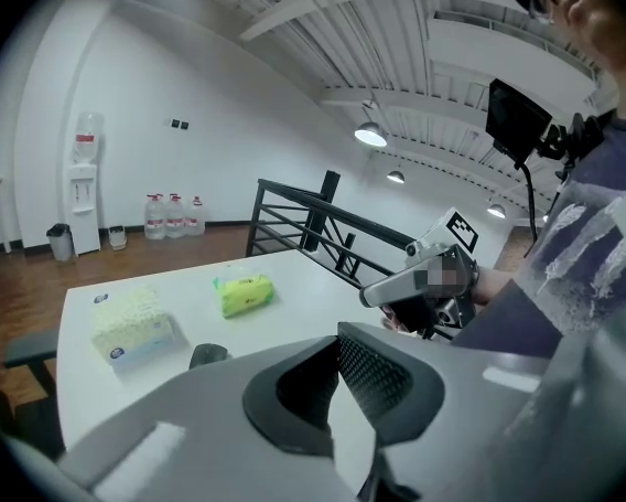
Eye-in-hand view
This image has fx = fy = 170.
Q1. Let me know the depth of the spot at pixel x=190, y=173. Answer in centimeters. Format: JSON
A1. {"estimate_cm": 184.0}

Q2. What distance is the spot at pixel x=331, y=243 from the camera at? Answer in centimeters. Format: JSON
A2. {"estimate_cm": 109.8}

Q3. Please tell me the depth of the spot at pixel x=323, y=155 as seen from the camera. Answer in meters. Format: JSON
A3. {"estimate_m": 3.327}

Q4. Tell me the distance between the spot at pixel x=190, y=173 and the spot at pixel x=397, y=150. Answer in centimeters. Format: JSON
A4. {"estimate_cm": 445.2}

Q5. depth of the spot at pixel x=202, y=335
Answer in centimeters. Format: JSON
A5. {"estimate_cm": 28.3}

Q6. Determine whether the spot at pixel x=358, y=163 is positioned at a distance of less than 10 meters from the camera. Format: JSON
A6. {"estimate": true}

